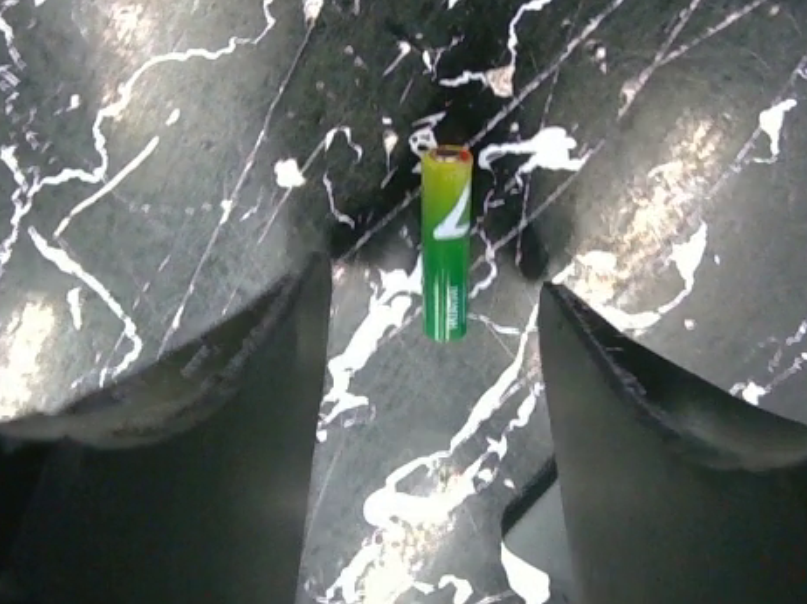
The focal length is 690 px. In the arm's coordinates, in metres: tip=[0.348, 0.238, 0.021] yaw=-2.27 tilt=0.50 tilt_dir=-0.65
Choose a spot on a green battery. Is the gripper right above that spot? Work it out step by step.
Green battery: pixel (448, 166)
Spot straight below the gripper: (437, 302)
Gap right in the image ≈ 0.003 m
Gap up in the image ≈ 0.031 m
Image right, in the arm's axes = (cos(yaw), sin(yaw)) = (cos(-2.27), sin(-2.27)) = (-0.644, -0.765)
Image up, in the arm's axes = (-sin(yaw), cos(yaw)) = (0.765, -0.644)
Move = gap right × image right + gap up × image up = 0.003 × (-0.644, -0.765) + 0.031 × (0.765, -0.644) = (0.022, -0.022) m
Goal = tip + move = (0.348, 0.238) + (0.022, -0.022) = (0.370, 0.216) m
Distance to move = √(0.022² + (-0.022)²) = 0.031 m
Lined up (within 0.02 m)? 0.031 ≥ 0.02, so no
